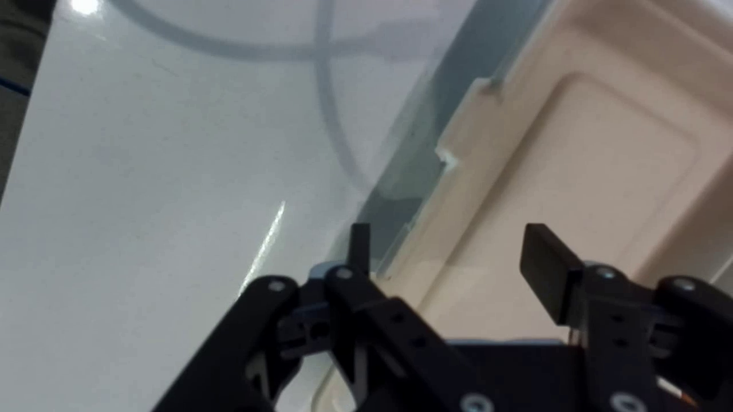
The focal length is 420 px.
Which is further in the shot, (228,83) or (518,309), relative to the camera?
(518,309)

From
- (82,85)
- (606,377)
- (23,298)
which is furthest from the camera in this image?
(23,298)

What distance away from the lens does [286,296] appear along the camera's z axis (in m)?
0.109

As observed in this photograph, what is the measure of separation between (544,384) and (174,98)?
0.159 meters

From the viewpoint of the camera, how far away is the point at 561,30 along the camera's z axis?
0.171 meters

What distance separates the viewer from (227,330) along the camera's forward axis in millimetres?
97

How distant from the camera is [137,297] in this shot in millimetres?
197

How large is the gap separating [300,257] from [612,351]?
141 mm

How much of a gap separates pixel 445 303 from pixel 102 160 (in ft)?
0.558

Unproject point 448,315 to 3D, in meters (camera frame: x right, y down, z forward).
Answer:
(0.041, 0.057, 0.221)

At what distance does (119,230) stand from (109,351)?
2.62 inches

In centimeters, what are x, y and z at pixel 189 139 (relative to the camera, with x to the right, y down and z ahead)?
(-7.4, -2.8, 17.3)

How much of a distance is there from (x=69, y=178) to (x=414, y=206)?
0.146m

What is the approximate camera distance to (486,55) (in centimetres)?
17.3

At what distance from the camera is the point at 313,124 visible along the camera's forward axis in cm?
17.6

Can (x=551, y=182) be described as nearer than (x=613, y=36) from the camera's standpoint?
No

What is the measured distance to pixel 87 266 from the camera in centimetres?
18.8

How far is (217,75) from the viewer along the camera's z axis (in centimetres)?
16.4

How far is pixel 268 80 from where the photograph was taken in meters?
0.167

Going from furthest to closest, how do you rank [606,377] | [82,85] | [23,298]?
[23,298] → [82,85] → [606,377]

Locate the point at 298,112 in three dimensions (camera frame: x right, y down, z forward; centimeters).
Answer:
(-3.0, -3.9, 17.3)

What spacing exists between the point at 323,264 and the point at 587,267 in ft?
0.323

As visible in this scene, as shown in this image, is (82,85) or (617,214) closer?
(82,85)
